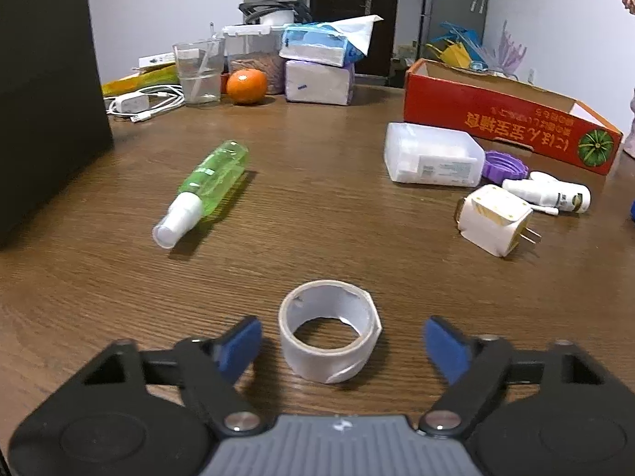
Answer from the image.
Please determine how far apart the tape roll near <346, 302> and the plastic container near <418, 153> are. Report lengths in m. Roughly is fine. 0.16
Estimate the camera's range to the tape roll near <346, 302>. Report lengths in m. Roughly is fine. 0.17
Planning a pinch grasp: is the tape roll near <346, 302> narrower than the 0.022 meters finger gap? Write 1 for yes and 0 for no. 0
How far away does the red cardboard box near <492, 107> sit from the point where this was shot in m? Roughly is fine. 0.40
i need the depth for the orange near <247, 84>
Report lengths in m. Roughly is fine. 0.46
